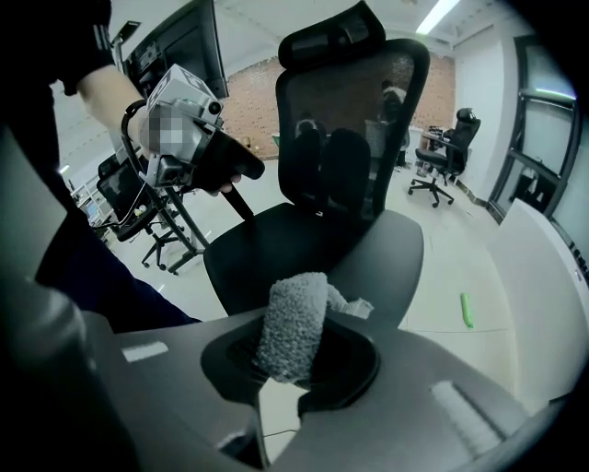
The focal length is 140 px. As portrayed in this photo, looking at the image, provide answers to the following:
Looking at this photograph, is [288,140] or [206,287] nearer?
[288,140]

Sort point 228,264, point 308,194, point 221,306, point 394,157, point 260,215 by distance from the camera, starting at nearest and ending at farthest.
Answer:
point 394,157
point 228,264
point 308,194
point 260,215
point 221,306

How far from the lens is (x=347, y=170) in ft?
1.173

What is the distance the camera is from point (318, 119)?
1.162 ft

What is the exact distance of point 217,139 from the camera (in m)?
0.149

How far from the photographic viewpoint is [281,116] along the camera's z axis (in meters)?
0.445

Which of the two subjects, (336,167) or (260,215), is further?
(260,215)

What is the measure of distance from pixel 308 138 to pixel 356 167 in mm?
198

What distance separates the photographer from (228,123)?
3.004 meters

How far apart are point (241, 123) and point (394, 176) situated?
380.9 cm

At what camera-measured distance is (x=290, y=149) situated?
478mm

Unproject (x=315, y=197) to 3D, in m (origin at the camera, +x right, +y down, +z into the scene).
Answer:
(0.070, -0.142, 0.499)

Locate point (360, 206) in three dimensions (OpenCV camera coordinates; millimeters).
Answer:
(185, -85, 375)

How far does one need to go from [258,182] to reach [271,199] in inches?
32.67

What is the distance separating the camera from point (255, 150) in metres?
3.425

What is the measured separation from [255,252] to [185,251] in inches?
51.61

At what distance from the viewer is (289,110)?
1.340 ft

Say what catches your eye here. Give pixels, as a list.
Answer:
- cloth (293, 323)
